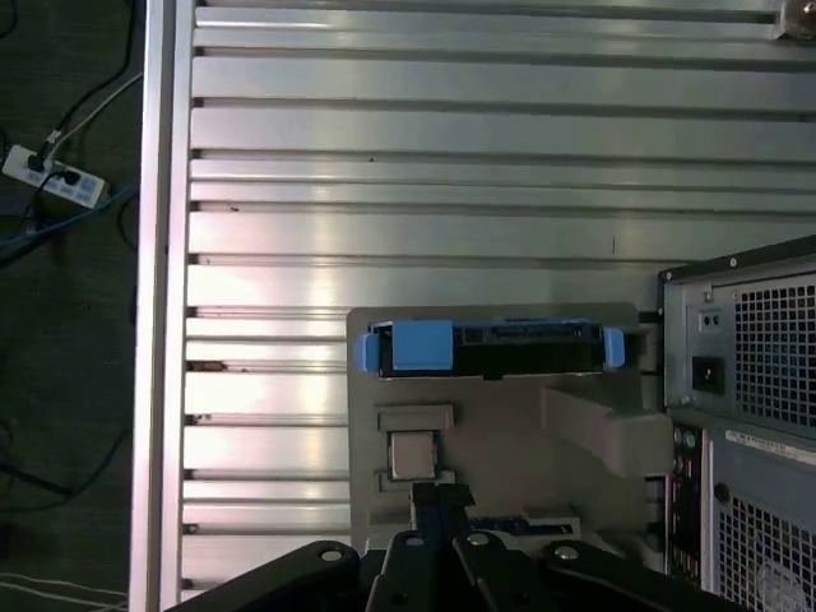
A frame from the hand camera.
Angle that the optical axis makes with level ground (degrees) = 86
